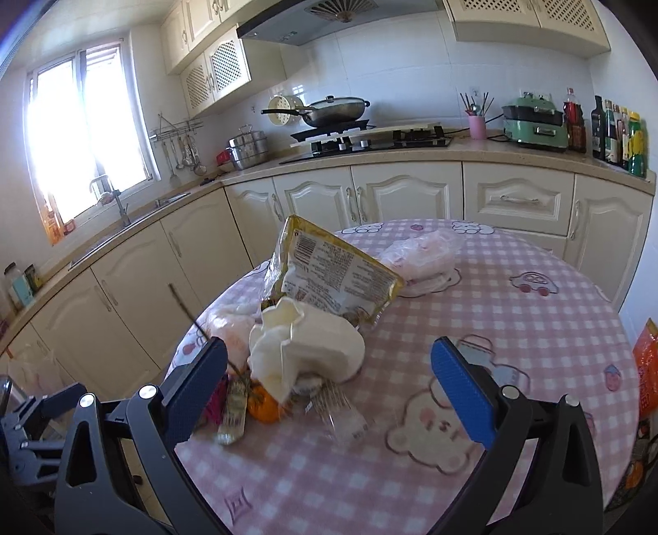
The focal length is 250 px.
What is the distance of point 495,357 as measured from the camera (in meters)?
0.184

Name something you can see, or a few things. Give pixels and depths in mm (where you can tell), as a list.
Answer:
- snack bag (329, 276): 246 mm
- tissue (304, 350): 155 mm
- pinkish plastic bag (420, 255): 280 mm
- table (514, 313): 217 mm
- clear wrapper (341, 412)

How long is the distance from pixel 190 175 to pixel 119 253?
100.7 centimetres

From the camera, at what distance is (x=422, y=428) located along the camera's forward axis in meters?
0.153

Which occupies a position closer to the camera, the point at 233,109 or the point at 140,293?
the point at 140,293

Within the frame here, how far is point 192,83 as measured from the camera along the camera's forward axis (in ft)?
4.278

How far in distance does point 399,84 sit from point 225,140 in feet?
4.704

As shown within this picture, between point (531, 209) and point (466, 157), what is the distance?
273 mm

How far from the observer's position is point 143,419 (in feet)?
0.173

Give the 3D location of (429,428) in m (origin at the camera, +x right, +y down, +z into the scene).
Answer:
(0.076, 0.120, 0.151)

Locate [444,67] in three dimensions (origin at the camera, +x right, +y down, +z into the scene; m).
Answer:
(0.581, -0.996, 0.865)

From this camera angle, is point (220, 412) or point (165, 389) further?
point (220, 412)

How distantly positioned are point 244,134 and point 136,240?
0.968 m

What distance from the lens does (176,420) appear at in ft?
0.214

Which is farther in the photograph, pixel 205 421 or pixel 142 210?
pixel 142 210

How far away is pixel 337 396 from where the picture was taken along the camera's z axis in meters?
0.170

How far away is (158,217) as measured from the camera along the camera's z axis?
1011 mm

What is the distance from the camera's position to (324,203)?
1.039m
